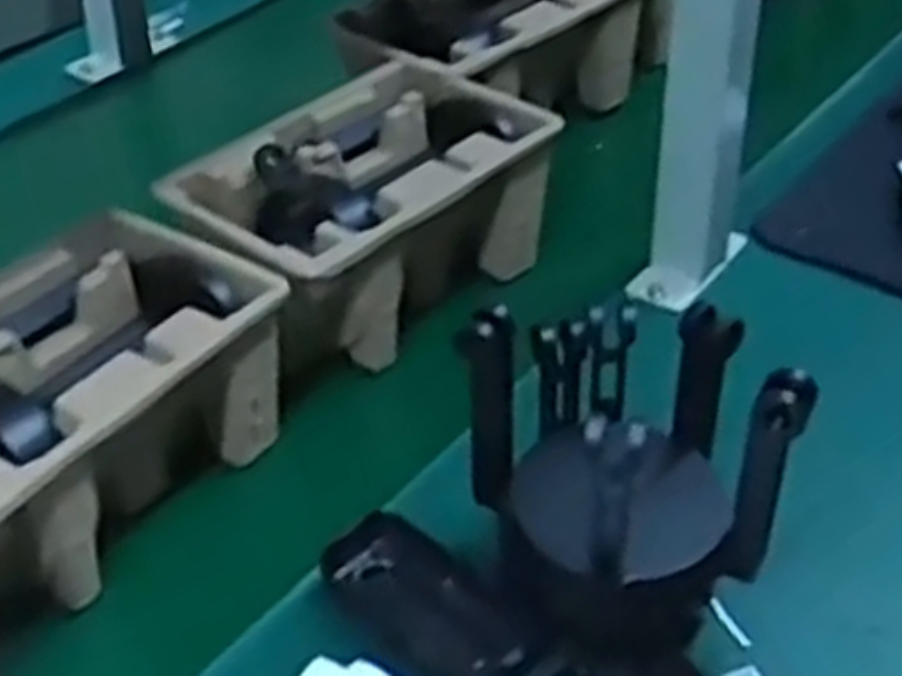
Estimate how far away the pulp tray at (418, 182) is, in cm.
84.4
